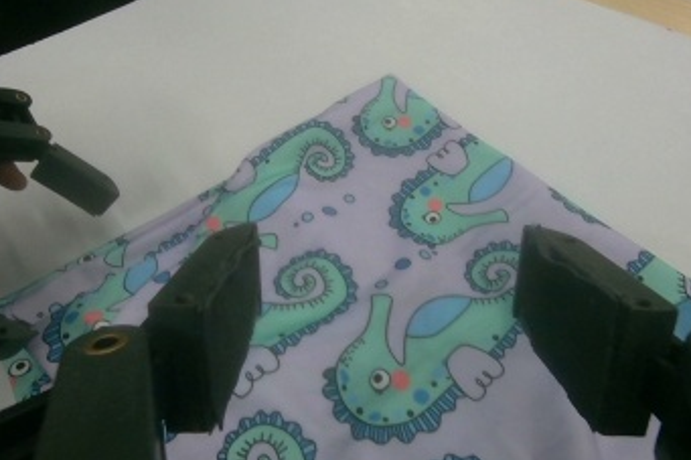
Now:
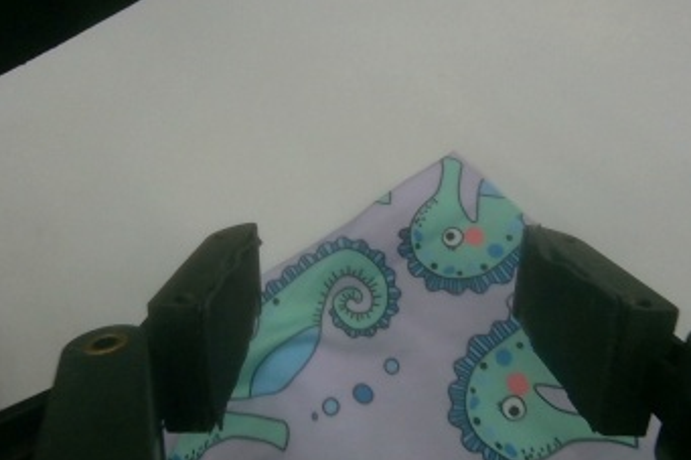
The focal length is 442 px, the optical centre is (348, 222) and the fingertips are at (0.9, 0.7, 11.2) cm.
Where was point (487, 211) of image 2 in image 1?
[412, 106]
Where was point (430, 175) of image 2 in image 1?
[374, 86]
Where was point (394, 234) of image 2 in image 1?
[349, 119]
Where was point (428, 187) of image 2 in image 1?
[372, 93]
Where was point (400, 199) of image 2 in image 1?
[353, 100]
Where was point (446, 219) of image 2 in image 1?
[385, 111]
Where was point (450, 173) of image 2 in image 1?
[388, 85]
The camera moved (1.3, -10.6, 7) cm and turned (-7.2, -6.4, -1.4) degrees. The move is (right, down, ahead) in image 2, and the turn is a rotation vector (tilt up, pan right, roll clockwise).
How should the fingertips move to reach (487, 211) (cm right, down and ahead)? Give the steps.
Same point in image 1: (412, 106)
Lens distortion: small
Corrected for the turn = (412, 106) rotated by (7.2, 6.4, 1.4) degrees = (471, 43)
Shift in y = 43 − 211 = -168 px
Pixels from centre = 43 − 222 = -179 px
Depth = (focal length × move down − pixels from centre × move ahead) / shift = (442 × (-10.6) − (-179) × 7) / (-168) = (-4685.2 − (-1253)) / (-168) = -3432.2 / (-168) = 20.4 cm
Right of the camera = (x − centre x) × depth / focal length = (487 − 348) × 20.4 / 442 = 6.4 cm
Down from the camera = (y − centre y) × depth / focal length = (211 − 222) × 20.4 / 442 = -0.5 cm
From the fingertips = (right, down, depth) − fingertips = (6.4, -0.5, 20.4) − (0.9, 0.7, 11.2) = (5.5, -1.2, 9.2) cm
If I closed now, would that point be between the fingertips? no
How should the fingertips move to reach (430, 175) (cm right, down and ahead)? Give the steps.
Same point in image 1: (374, 86)
Lens distortion: small
Corrected for the turn = (374, 86) rotated by (7.2, 6.4, 1.4) degrees = (431, 21)
Shift in y = 21 − 175 = -154 px
Pixels from centre = 21 − 222 = -201 px
Depth = (focal length × move down − pixels from centre × move ahead) / shift = (442 × (-10.6) − (-201) × 7) / (-154) = (-4685.2 − (-1407)) / (-154) = -3278.2 / (-154) = 21.3 cm
Right of the camera = (x − centre x) × depth / focal length = (430 − 348) × 21.3 / 442 = 4.0 cm
Down from the camera = (y − centre y) × depth / focal length = (175 − 222) × 21.3 / 442 = -2.3 cm
From the fingertips = (right, down, depth) − fingertips = (4.0, -2.3, 21.3) − (0.9, 0.7, 11.2) = (3.1, -3.0, 10.1) cm
If I closed now, would that point be between the fingertips? no
